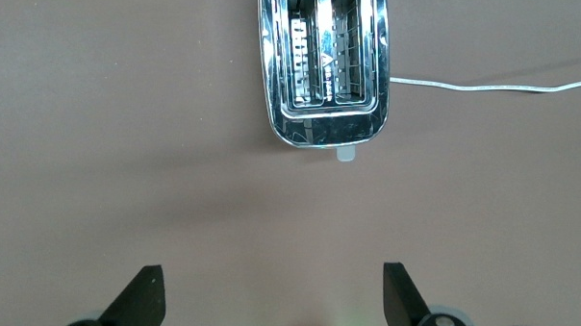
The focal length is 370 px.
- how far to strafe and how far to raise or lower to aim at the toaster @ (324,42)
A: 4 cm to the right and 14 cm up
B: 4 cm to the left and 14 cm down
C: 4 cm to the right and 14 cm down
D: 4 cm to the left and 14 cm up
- A
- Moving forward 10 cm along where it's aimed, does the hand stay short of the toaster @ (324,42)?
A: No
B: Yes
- B
